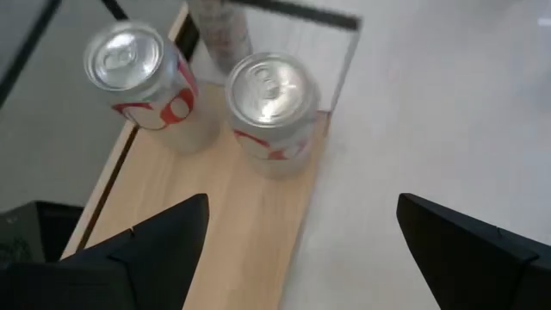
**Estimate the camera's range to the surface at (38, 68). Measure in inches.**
51.5 in

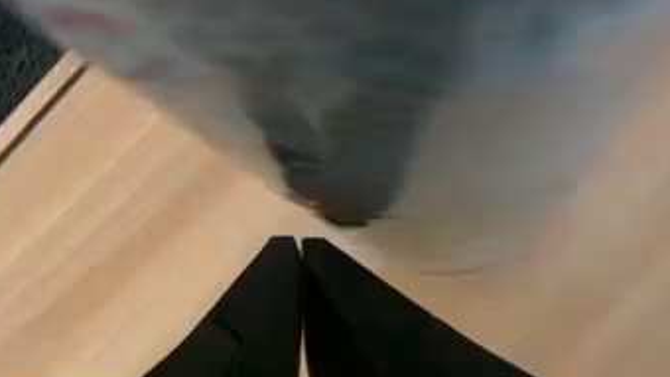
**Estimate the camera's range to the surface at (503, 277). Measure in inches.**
6.1 in

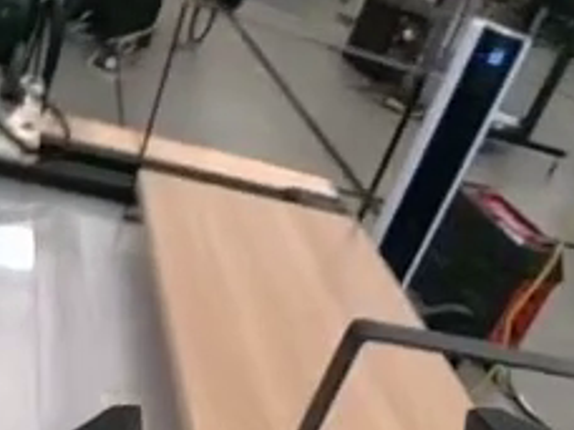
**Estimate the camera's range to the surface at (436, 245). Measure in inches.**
104.3 in

